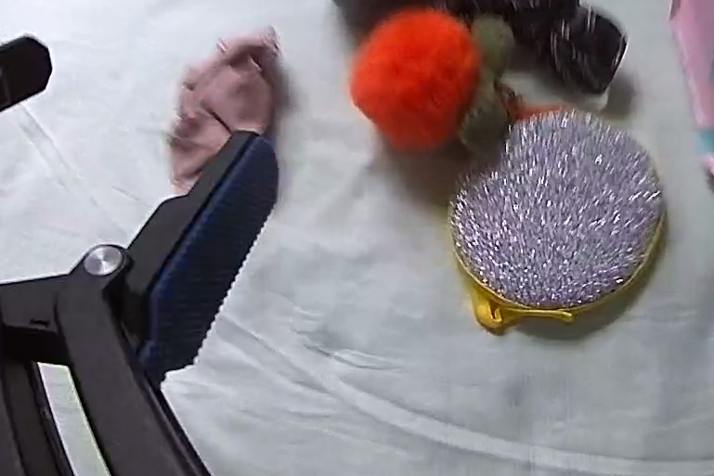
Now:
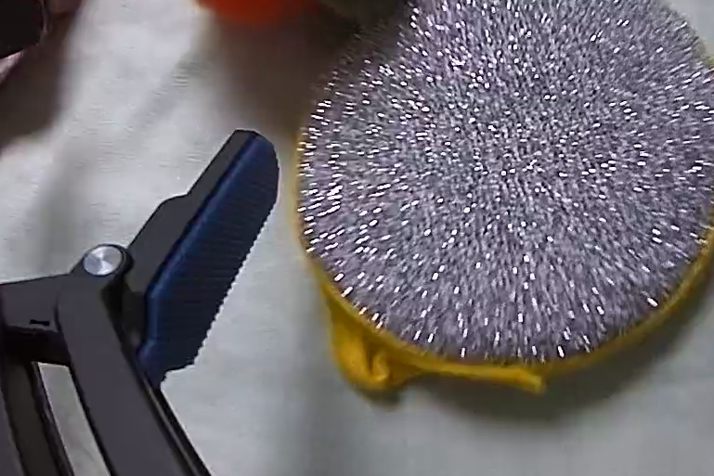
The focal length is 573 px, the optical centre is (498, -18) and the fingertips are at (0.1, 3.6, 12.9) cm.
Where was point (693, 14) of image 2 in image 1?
[650, 141]
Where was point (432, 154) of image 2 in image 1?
[521, 217]
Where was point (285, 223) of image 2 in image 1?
[445, 251]
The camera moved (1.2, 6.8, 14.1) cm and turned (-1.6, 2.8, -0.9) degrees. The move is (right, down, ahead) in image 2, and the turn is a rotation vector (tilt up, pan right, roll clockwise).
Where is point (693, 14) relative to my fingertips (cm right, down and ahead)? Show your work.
Same point in image 1: (650, 141)
Lens distortion: too large to triangulate
Depth by eye ≈ 15.7 cm
Right of the camera ≈ 5.6 cm
Down from the camera ≈ 0.9 cm
Offset = (right, down, depth) - fingertips = (5.6, 0.9, 15.7) - (0.1, 3.6, 12.9) = (5.5, -2.7, 2.8) cm
Would the fingertips close on that exact spot? no
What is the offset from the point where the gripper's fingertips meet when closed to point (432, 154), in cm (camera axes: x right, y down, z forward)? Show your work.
Same point in image 1: (521, 217)
Lens distortion: too large to triangulate
Depth by eye ≈ 12.5 cm
Right of the camera ≈ -1.5 cm
Down from the camera ≈ 3.9 cm
Offset = (right, down, depth) - fingertips = (-1.5, 3.9, 12.5) - (0.1, 3.6, 12.9) = (-1.6, 0.3, -0.4) cm
Would the fingertips close on that exact spot? yes
